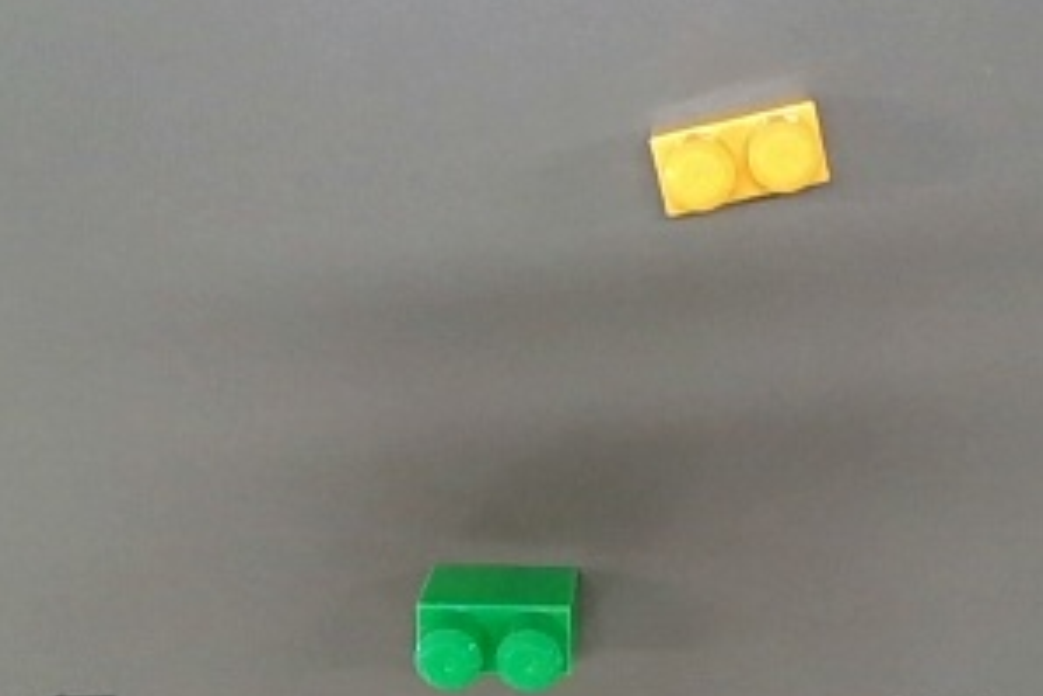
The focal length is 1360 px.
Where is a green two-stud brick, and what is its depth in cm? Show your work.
Pixel: (505, 620)
Opposite edges: (419, 624), (576, 630)
Size in pixels = sqrt((576 - 419)**2 + (630 - 624)**2) = 157 px
Actual size ~ 6.2 cm
Depth = focal length * actual size / size in pixels = 1360 * 6.2 / 157 = 53.7 cm
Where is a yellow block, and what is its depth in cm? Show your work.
Pixel: (761, 155)
Opposite edges: (660, 177), (821, 141)
Size in pixels = sqrt((821 - 660)**2 + (177 - 141)**2) = 165 px
Actual size ~ 5.9 cm
Depth = focal length * actual size / size in pixels = 1360 * 5.9 / 165 = 48.6 cm
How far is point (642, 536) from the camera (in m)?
0.57
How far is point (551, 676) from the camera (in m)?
0.53
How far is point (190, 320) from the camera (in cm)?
55.5
